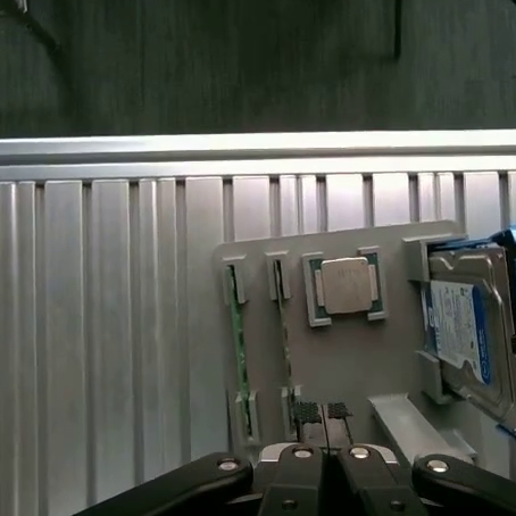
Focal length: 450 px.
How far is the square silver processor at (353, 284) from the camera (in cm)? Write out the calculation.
Actual size ≈ 4.7 cm
Opposite edges: (318, 287), (375, 283)
Apparent size = √((375 - 318)² + (287 - 283)²) = 57 px
Distance = focal length · actual size / apparent size = 450 · 4.7 / 57 = 37.1 cm
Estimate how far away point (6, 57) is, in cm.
121.7
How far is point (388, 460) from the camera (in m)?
0.11
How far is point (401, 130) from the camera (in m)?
1.26
